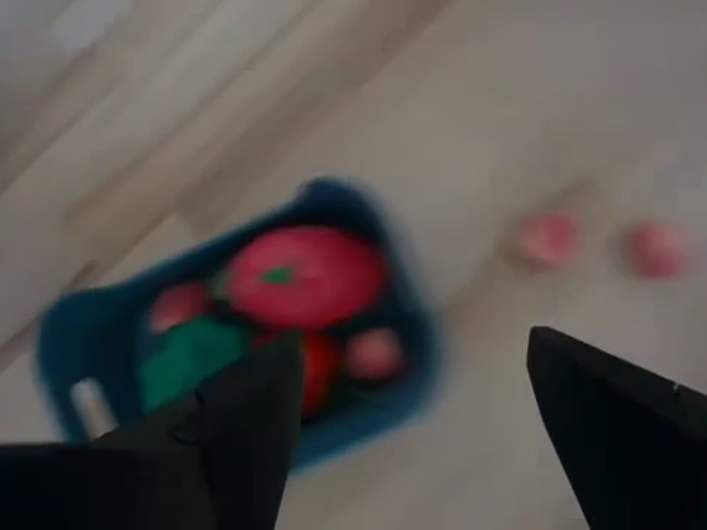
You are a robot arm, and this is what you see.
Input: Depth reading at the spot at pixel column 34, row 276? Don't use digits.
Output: two hundred fifty-six millimetres
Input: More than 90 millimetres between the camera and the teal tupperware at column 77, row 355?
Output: yes
